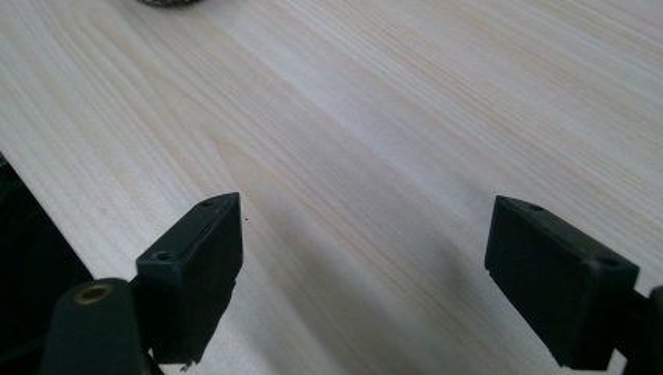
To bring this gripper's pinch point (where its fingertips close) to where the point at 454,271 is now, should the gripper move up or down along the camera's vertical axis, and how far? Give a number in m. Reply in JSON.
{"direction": "down", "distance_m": 0.023}

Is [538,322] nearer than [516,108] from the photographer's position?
Yes

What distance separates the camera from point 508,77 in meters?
0.14

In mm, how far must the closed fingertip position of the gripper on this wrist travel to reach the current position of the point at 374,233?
18

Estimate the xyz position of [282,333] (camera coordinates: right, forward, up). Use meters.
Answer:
(-0.017, 0.117, -0.050)

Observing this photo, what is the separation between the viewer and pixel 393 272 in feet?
0.40

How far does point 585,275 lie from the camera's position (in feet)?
0.21

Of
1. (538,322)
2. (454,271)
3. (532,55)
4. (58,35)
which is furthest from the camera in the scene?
(58,35)

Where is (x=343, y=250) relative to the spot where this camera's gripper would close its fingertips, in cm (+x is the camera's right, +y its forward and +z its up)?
(-0.4, 1.2, -1.7)

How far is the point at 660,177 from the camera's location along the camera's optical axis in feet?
0.41

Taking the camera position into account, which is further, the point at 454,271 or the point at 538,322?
the point at 454,271

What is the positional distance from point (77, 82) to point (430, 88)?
0.16 meters

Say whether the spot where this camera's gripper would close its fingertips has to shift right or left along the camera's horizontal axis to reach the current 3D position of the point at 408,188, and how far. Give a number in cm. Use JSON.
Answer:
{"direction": "right", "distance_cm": 2.1}

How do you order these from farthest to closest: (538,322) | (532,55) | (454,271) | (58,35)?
(58,35) → (532,55) → (454,271) → (538,322)

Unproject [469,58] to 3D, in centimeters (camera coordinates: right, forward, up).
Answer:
(6.0, 14.6, 5.6)

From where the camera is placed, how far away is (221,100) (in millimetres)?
147

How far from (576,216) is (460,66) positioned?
75 millimetres

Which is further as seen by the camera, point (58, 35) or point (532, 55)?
point (58, 35)

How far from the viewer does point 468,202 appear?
127 mm

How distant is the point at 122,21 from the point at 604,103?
0.22 meters

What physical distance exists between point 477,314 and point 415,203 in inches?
1.71

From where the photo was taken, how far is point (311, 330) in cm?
11.6

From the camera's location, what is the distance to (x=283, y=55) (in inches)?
6.01

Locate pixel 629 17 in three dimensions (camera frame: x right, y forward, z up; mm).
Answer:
(131, 148, 74)

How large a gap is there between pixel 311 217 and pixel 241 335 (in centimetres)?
4.8

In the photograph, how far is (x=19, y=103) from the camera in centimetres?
15.4

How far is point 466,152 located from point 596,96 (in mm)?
60
